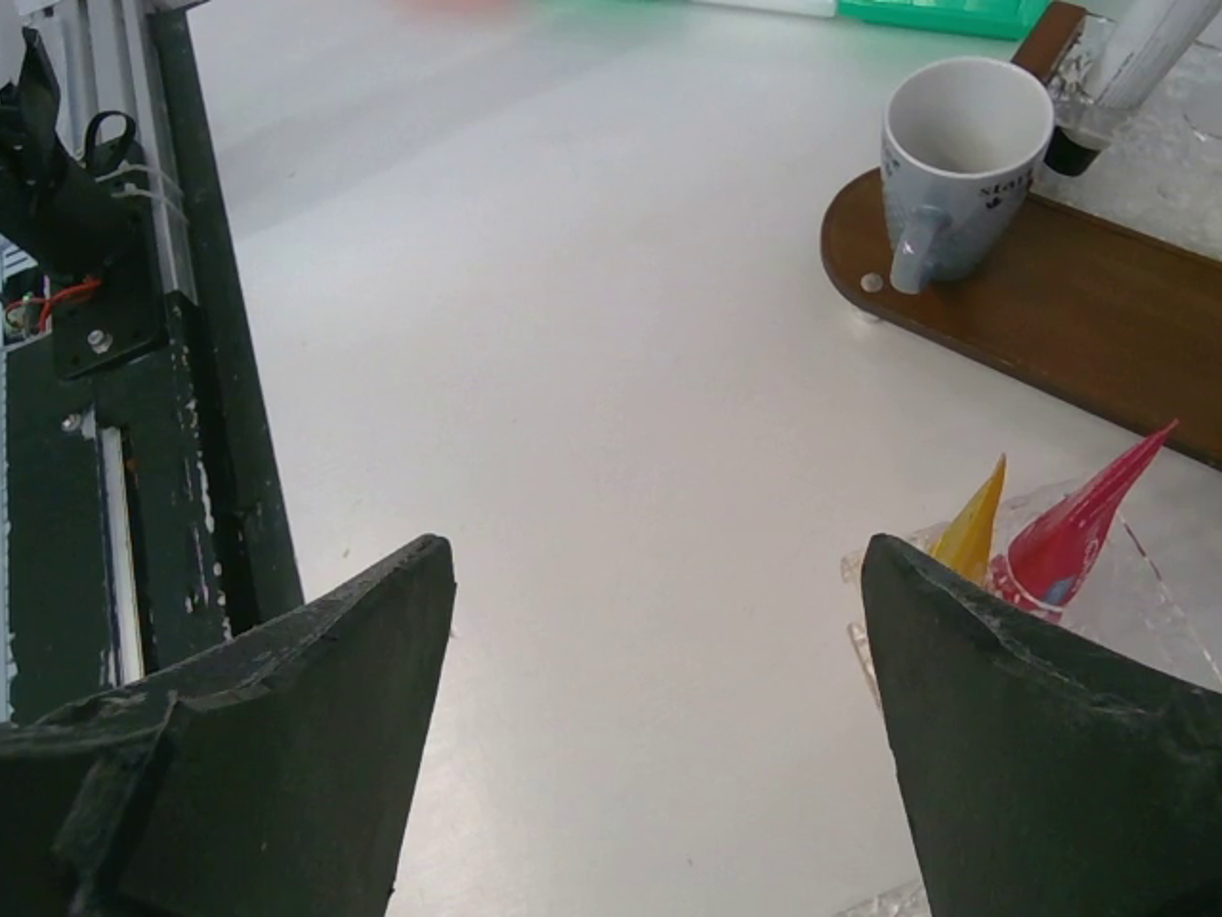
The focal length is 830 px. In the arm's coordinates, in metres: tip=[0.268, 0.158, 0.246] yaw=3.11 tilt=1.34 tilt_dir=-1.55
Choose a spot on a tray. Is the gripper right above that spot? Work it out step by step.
Tray: pixel (1152, 346)
Spot straight below the gripper: (758, 724)
Offset right in the image ≈ 0.193 m
Offset up in the image ≈ 0.164 m
Image right, in the arm's axes = (cos(yaw), sin(yaw)) = (cos(3.11), sin(3.11)) = (-1.000, 0.032)
Image up, in the arm's axes = (-sin(yaw), cos(yaw)) = (-0.032, -1.000)
Move = offset right · image right + offset up · image up = 0.193 · (-1.000, 0.032) + 0.164 · (-0.032, -1.000) = (-0.198, -0.158) m
Target = tip + move = (0.268, 0.158) + (-0.198, -0.158) = (0.070, 0.000) m
Distance to move = √((-0.198)² + (-0.158)²) = 0.253 m
Lined up (within 0.02 m)? 0.253 ≥ 0.02, so no
